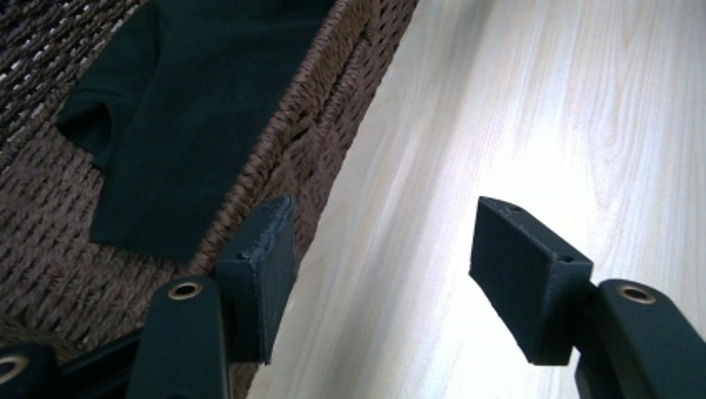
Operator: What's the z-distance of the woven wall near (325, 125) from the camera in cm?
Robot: 20 cm.
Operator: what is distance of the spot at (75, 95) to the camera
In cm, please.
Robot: 28 cm.
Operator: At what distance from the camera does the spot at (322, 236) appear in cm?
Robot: 25 cm.
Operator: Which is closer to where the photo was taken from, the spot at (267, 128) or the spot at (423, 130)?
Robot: The spot at (267, 128).
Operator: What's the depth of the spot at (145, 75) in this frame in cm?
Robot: 27 cm.
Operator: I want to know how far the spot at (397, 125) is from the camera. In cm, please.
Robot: 28 cm.
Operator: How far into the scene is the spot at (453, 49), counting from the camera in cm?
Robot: 31 cm.
